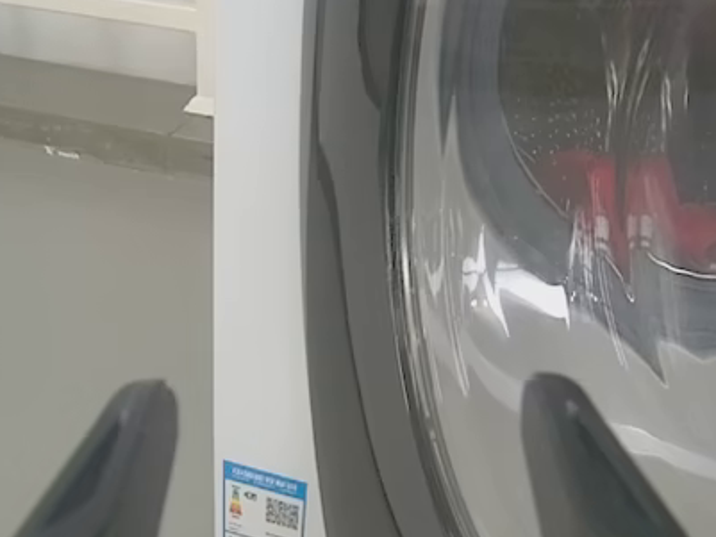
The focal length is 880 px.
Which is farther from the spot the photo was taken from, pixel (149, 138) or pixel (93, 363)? Pixel (149, 138).
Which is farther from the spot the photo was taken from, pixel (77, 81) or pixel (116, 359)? Pixel (77, 81).
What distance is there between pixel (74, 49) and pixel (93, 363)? 0.60 metres.
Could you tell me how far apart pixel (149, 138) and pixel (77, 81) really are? 0.18 metres.
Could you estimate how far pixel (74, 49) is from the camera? 1.34 metres.
